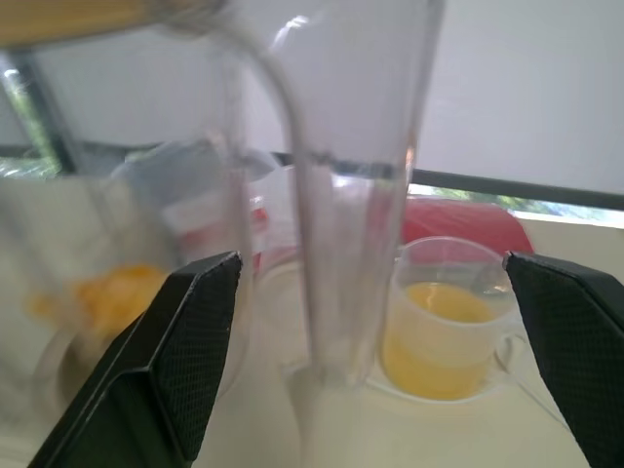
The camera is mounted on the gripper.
Distance of pixel (607,351) from camera < 0.03 m?
no

camera to pixel (176,391) distance pls
In meters, please.
0.064

From where this photo was taken, how far away is pixel (207,347) in meters?
0.077

camera to pixel (471,111) distance pls
In meters, please.
0.586

Estimate how far from the lens pixel (587,344) is. In meters, please.
0.071

